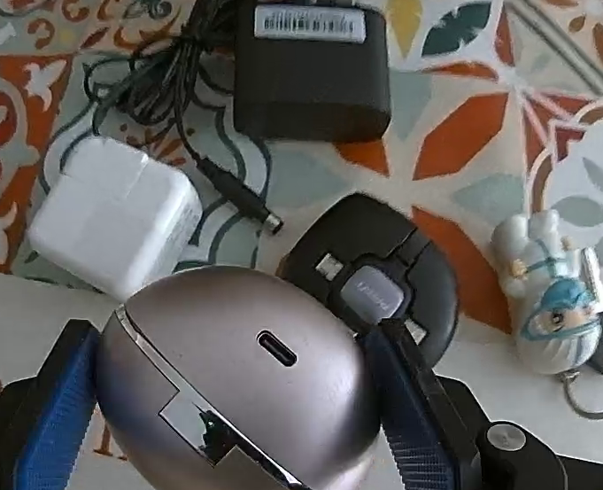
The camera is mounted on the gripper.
Depth-wise, of the rounded grey-mauve earbud case at 240,400 and the black power adapter at 311,81, the nearer is the rounded grey-mauve earbud case.
Depth comparison of the black mouse at 373,276 and the point at 110,17: the farther is the point at 110,17.
Between the point at 18,65 and the point at 550,225, the greater distance from the camera belongs to the point at 18,65.
The camera sees the small figurine keychain at 554,294 at a depth of 6 inches.
Along the camera's viewing axis, the white charger cube at 116,223 is 6 inches out.
In camera coordinates, the point at 527,52 has a depth of 8 inches.
